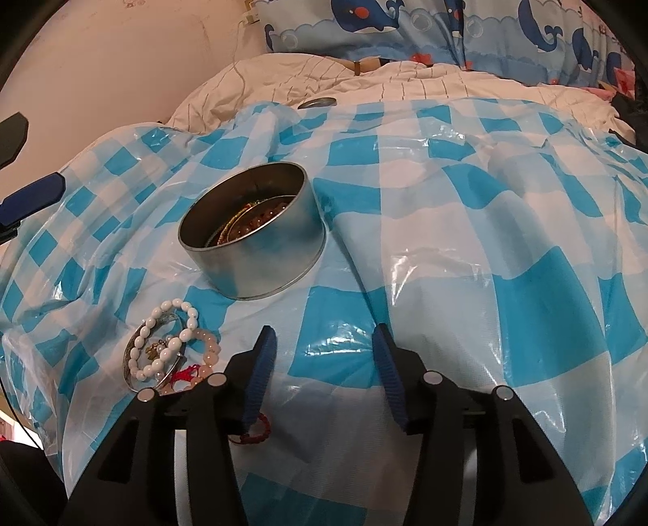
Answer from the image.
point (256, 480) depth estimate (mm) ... 76
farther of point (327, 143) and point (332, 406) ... point (327, 143)
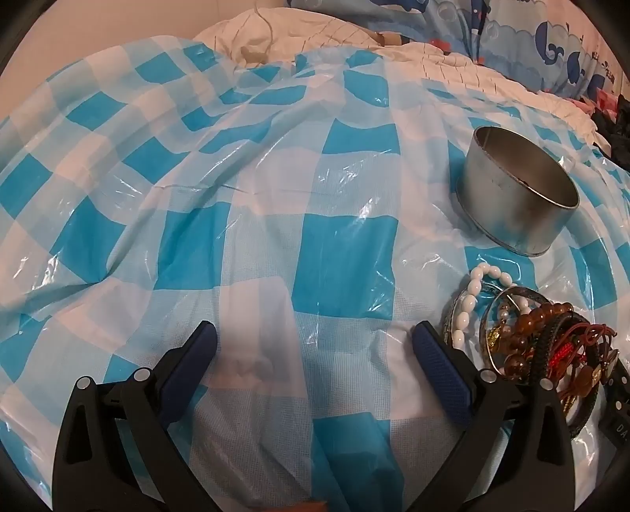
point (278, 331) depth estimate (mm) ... 104
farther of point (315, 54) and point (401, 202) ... point (315, 54)
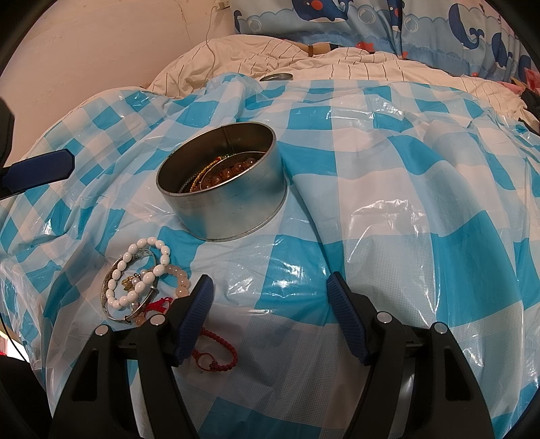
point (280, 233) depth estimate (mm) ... 134
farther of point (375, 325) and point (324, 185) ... point (324, 185)
